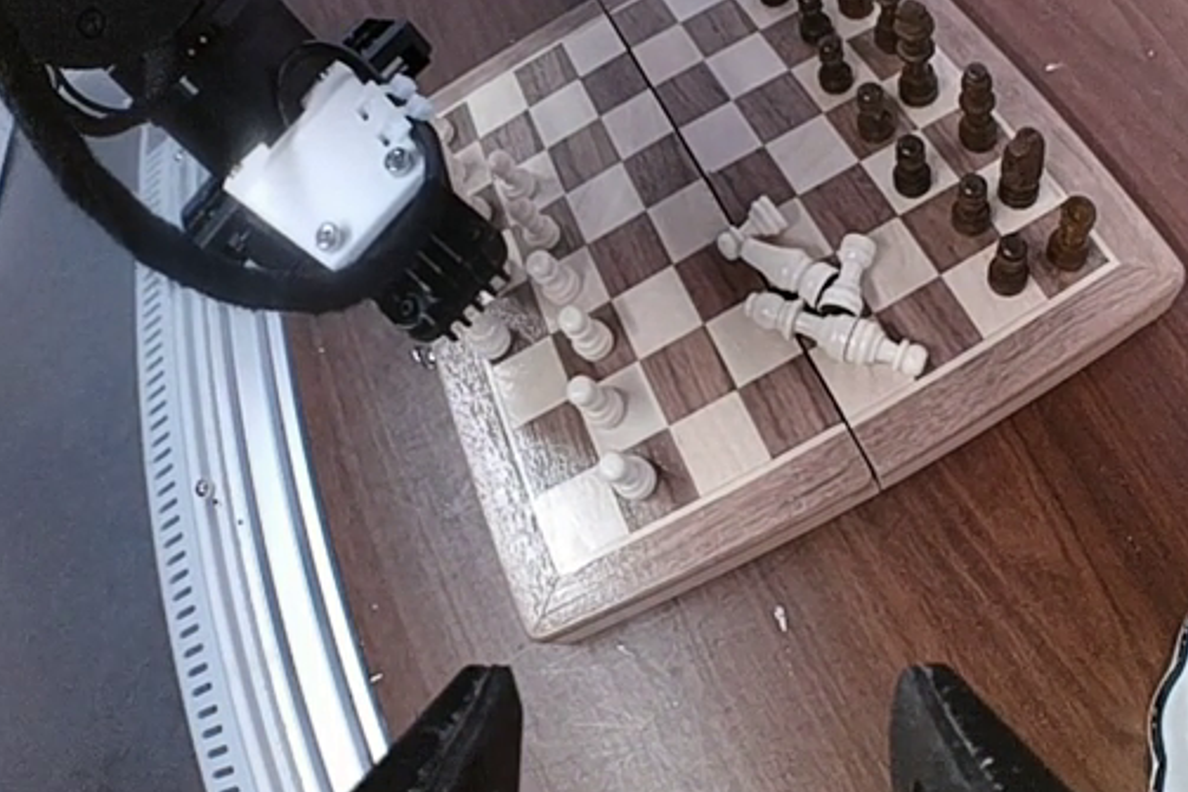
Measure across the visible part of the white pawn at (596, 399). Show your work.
Actual size ≈ 2.4 cm
Opposite edges: (574, 377), (619, 422)
Apparent size = √((619 − 574)² + (422 − 377)²) = 64 px
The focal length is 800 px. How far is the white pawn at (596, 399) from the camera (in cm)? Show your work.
Depth = focal length × actual size ÷ apparent size = 800 × 2.4 ÷ 64 = 30.0 cm
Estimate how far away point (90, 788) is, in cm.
31.5
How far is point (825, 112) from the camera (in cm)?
33.9
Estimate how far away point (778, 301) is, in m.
0.292
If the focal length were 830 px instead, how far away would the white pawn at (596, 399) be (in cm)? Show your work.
Depth = focal length × actual size ÷ apparent size = 830 × 2.4 ÷ 64 = 31.1 cm
